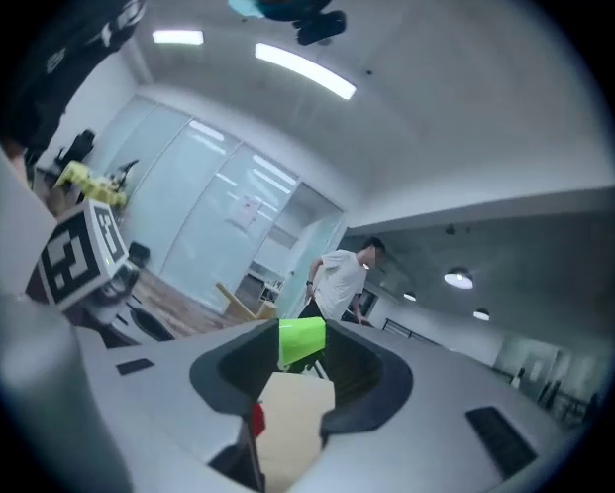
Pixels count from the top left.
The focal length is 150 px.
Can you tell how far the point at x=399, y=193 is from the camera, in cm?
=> The camera is 167.0 cm from the point at x=399, y=193.
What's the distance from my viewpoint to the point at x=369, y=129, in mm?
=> It's roughly 1925 mm from the lens.
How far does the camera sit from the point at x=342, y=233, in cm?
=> Roughly 234.3 cm.
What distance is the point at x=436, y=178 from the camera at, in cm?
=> Around 120.4 cm.
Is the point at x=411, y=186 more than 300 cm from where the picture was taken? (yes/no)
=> no
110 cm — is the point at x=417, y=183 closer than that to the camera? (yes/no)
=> no
